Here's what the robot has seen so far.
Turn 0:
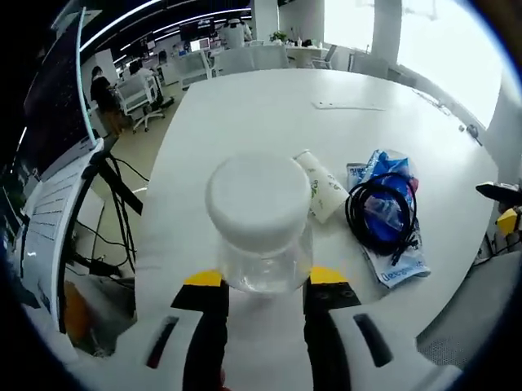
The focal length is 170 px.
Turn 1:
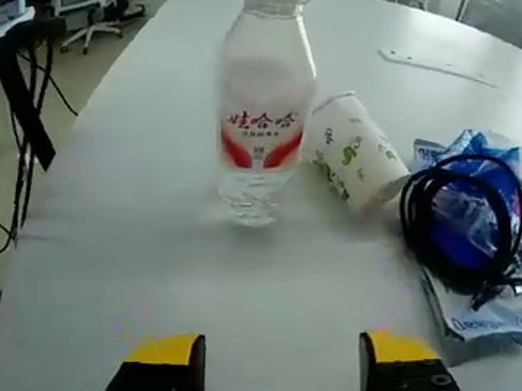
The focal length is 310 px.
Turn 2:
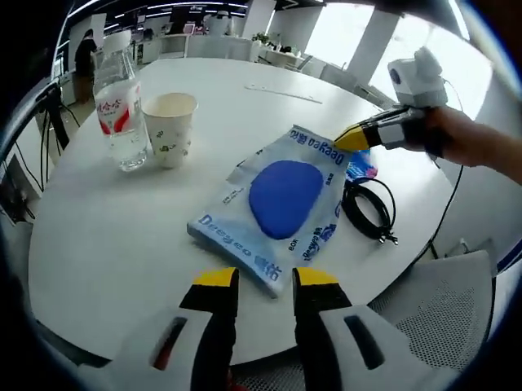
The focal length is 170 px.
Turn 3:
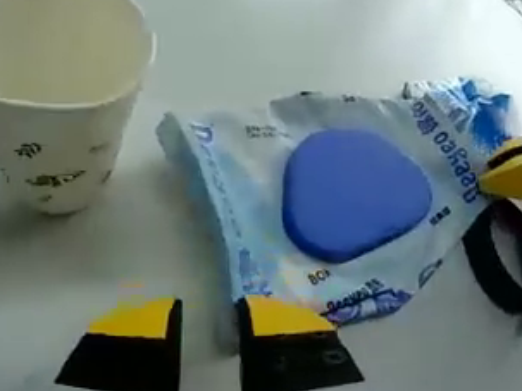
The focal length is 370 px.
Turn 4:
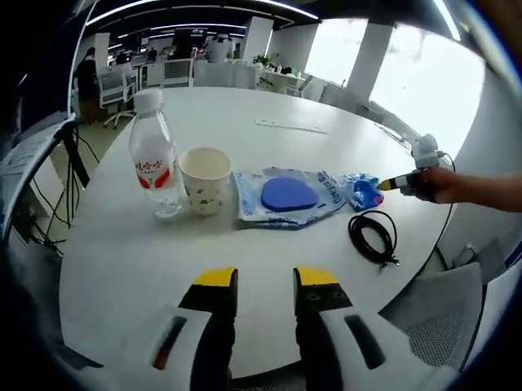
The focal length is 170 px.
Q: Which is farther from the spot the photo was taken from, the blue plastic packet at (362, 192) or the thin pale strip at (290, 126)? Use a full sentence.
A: In this photo, of the blue plastic packet at (362, 192) and the thin pale strip at (290, 126), the more distant one is the thin pale strip.
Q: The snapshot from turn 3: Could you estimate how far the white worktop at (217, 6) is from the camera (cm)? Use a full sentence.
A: From where the picture was taken, the white worktop at (217, 6) is about 26.3 centimetres away.
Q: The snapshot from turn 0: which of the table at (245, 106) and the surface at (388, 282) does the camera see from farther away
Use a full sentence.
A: Given the table at (245, 106) and the surface at (388, 282), the farther one from the lens is the table at (245, 106).
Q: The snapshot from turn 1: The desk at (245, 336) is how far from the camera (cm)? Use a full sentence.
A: From where the picture was taken, the desk at (245, 336) is about 17.7 centimetres away.
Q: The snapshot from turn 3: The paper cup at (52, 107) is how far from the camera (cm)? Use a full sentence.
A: Seen from the camera, the paper cup at (52, 107) lies at a depth of 7.7 centimetres.
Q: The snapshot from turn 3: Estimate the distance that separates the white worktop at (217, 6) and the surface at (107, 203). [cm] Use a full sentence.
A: From the white worktop at (217, 6) to the surface at (107, 203) it is 19.5 centimetres.
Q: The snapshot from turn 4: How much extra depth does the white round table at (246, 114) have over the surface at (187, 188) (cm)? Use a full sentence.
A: The white round table at (246, 114) sits deeper in the scene than the surface at (187, 188), by 37.3 centimetres.
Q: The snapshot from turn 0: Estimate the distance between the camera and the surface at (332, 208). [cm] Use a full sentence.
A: The camera sees the surface at (332, 208) at a depth of 19.1 centimetres.
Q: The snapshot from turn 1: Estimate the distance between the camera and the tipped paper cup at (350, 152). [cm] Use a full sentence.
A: From where the picture was taken, the tipped paper cup at (350, 152) is about 21.5 centimetres away.
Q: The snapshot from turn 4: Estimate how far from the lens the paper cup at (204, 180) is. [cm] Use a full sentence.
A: Seen from the camera, the paper cup at (204, 180) lies at a depth of 18.9 centimetres.
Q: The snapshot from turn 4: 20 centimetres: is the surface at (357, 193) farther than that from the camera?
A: Yes
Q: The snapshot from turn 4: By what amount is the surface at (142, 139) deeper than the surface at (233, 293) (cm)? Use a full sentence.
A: The range offset of the surface at (142, 139) beyond the surface at (233, 293) is 5.5 centimetres.
